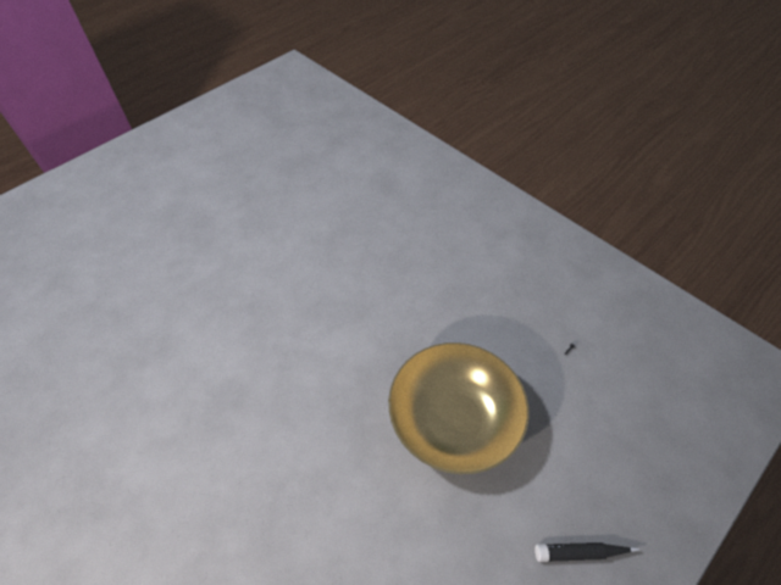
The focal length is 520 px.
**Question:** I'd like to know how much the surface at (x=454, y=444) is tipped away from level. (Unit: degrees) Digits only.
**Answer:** 4

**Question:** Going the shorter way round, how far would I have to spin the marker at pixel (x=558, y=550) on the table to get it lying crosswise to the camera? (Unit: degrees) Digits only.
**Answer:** 2

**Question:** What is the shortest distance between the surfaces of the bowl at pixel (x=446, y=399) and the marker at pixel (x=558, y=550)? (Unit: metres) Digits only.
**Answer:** 0.093

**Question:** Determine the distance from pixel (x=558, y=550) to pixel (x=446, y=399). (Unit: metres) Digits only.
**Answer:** 0.213

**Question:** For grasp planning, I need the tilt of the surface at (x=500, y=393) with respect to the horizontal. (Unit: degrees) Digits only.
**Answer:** 47

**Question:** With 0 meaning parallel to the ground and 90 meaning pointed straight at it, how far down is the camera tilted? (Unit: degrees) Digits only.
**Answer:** 55

